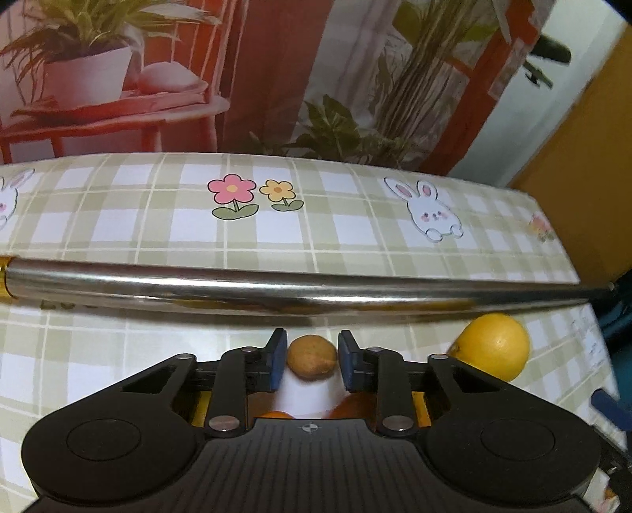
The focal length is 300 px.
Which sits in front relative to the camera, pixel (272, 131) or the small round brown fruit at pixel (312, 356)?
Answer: the small round brown fruit at pixel (312, 356)
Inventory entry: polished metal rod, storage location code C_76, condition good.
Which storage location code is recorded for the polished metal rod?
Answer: The recorded storage location code is C_76.
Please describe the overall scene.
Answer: A black gripper extends over a table covered with a pale green and white checked cloth decorated with rabbits and flowers. A shiny metal rod spans the table, with a yellow fruit and a small round brown item nearby. Behind the table is a printed image of potted plants and red furniture.
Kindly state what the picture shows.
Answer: The picture shows a black gripper above a checked tablecloth, with a long metal rod and several round, fruit-like items on the table.
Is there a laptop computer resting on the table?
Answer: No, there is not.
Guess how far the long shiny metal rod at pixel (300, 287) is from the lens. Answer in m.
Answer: 0.173 m
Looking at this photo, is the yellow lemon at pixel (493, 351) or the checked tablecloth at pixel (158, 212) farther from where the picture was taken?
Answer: the checked tablecloth
